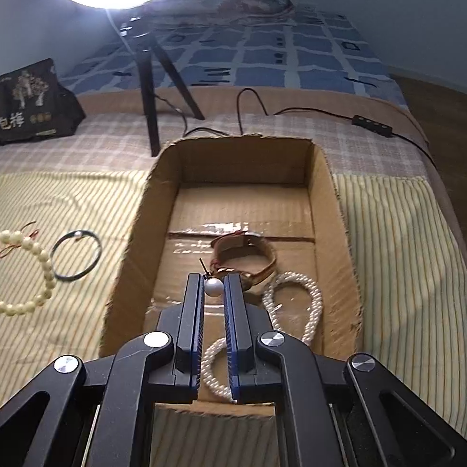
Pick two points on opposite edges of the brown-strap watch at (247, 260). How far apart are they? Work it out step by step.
Actual span: about 6.3 cm
Edges: (211, 243), (273, 272)
Apparent span = sqrt((273 - 211)^2 + (272 - 243)^2) = 68 px
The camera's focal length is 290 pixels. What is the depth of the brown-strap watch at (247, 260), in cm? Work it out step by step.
Distance from the camera = focal length * actual span / apparent span = 290 * 6.3 / 68 = 26.9 cm
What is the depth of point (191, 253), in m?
0.292
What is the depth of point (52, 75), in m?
0.425
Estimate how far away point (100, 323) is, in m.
0.251
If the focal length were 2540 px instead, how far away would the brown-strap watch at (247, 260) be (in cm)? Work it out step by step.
Distance from the camera = focal length * actual span / apparent span = 2540 * 6.3 / 68 = 235.3 cm
